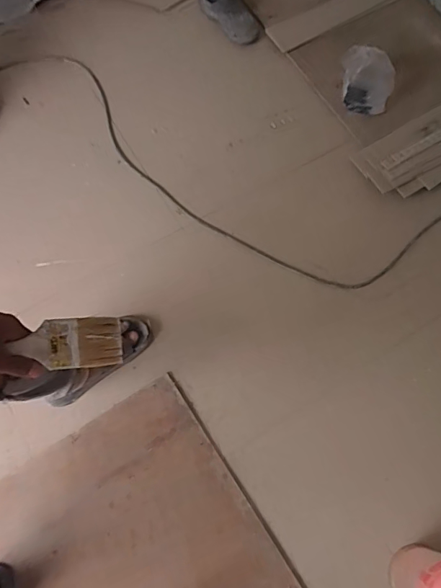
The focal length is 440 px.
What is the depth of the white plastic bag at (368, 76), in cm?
132.5
